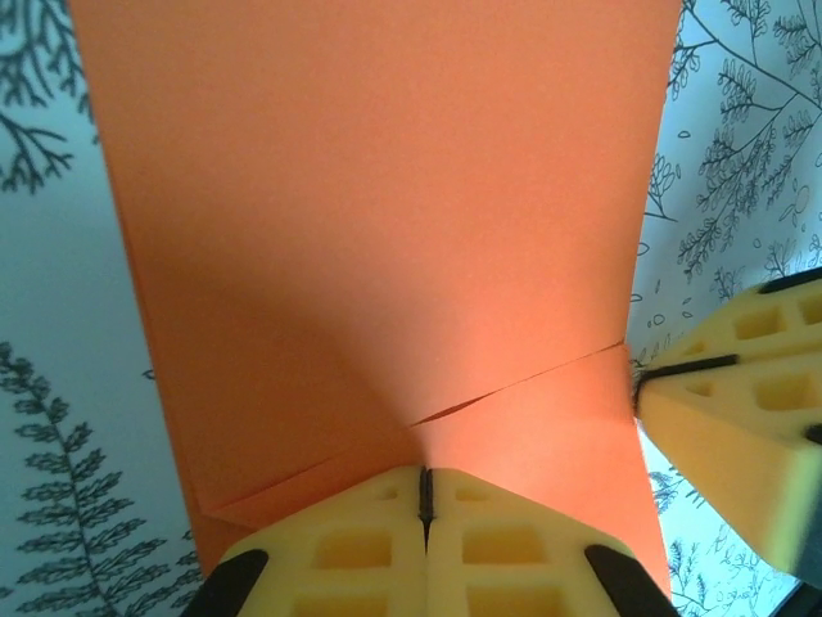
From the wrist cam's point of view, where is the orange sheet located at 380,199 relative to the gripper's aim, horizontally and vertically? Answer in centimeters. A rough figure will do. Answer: 1 centimetre left / 5 centimetres up
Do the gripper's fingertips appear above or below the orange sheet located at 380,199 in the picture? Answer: below
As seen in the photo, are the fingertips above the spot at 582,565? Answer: yes
